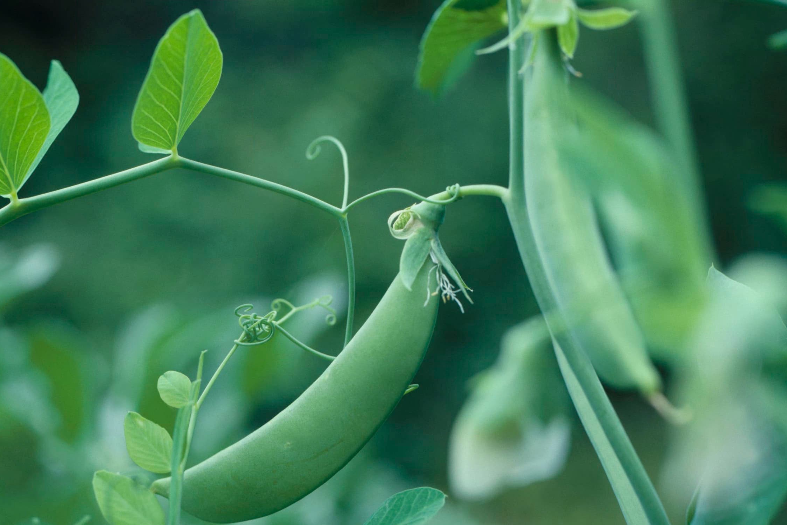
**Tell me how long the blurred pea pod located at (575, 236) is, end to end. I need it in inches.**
~2.5 in

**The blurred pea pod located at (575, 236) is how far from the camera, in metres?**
~0.173 m

